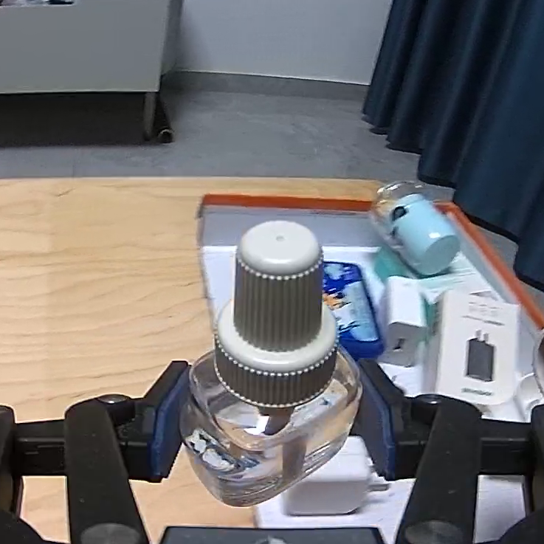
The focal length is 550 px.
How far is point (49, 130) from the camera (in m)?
1.365
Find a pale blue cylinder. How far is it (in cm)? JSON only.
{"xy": [417, 235], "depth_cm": 40.0}
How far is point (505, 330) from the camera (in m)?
0.350
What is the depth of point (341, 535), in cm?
6.1
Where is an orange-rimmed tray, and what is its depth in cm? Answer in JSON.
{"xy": [498, 261], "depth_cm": 42.5}
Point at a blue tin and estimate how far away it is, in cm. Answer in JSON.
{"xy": [354, 309], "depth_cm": 36.6}
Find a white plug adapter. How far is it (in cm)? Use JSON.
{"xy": [406, 328], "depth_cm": 35.6}
